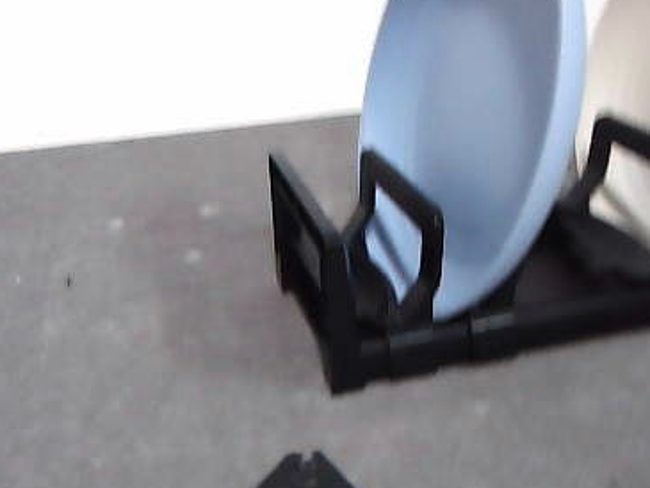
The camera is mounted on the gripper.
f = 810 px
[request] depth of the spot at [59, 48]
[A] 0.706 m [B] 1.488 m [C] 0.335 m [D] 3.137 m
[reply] A
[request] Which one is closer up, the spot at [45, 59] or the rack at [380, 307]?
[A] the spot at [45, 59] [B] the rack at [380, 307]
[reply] B
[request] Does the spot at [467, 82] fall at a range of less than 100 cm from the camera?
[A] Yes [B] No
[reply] A
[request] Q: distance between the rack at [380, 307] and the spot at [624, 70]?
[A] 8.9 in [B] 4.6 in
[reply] A
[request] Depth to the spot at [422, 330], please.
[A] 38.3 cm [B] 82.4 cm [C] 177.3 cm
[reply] A
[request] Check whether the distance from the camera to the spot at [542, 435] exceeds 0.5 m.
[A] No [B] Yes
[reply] A
